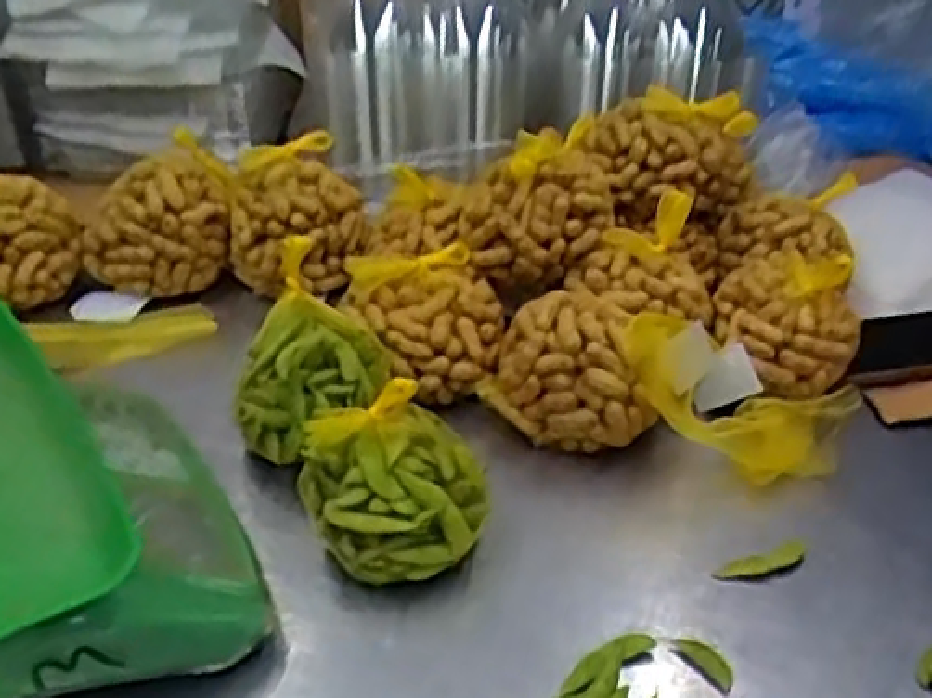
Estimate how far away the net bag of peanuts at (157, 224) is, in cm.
84.4
